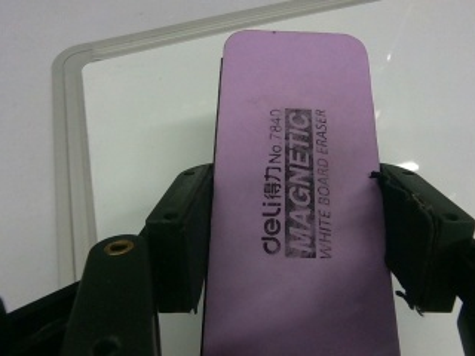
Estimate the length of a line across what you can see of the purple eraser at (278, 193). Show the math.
Physical size: about 4.4 cm
Edge pixels: (214, 193), (379, 193)
Size in pixels = 379 - 214 = 165 px
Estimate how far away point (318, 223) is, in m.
0.084
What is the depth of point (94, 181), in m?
0.168
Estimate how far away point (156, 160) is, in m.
0.174
